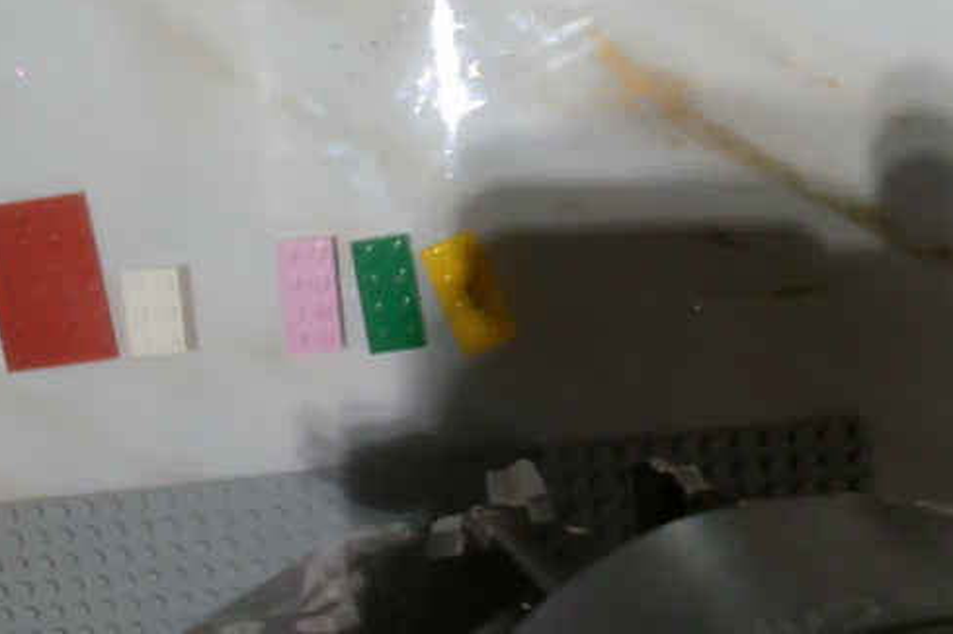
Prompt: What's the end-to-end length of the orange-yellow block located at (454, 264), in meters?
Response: About 0.03 m.

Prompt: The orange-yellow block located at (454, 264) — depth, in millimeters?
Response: About 243 mm.

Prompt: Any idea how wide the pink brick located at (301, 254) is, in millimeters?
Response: About 16 mm.

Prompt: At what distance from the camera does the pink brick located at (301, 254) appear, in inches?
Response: About 10 in.

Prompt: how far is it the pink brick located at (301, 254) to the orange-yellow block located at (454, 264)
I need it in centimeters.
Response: About 4 cm.

